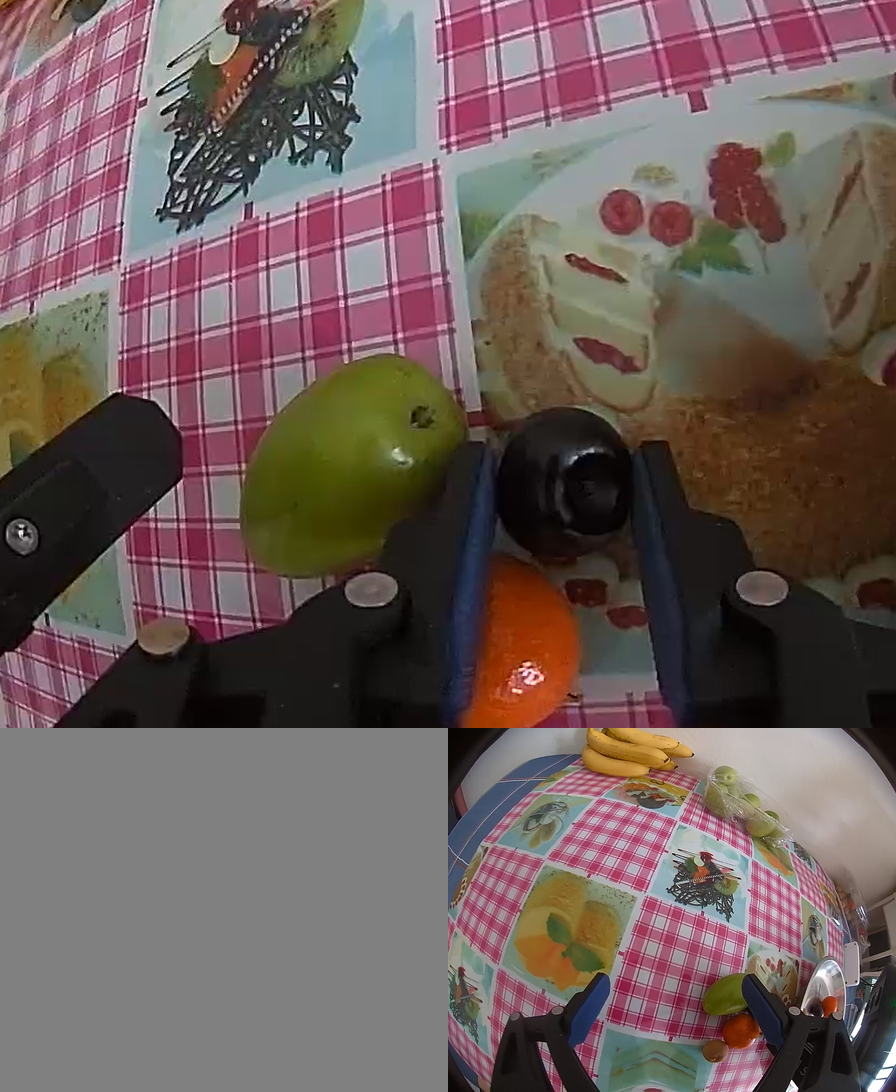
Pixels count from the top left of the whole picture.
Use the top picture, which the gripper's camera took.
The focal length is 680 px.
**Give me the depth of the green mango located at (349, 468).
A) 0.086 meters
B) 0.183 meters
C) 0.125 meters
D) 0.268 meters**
C) 0.125 meters

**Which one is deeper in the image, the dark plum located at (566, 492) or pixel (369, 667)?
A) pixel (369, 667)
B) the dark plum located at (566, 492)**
B) the dark plum located at (566, 492)

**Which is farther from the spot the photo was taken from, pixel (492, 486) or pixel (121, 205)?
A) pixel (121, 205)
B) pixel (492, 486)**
A) pixel (121, 205)

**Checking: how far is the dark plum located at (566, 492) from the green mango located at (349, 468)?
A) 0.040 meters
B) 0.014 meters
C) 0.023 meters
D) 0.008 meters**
A) 0.040 meters

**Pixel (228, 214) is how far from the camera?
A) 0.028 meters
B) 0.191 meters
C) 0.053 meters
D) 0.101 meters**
B) 0.191 meters

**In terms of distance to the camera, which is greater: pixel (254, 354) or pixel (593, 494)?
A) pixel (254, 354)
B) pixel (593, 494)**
A) pixel (254, 354)

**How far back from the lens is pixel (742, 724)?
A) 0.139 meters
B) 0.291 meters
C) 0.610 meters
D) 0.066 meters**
D) 0.066 meters

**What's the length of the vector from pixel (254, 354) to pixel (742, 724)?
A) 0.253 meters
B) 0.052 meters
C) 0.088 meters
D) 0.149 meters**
D) 0.149 meters

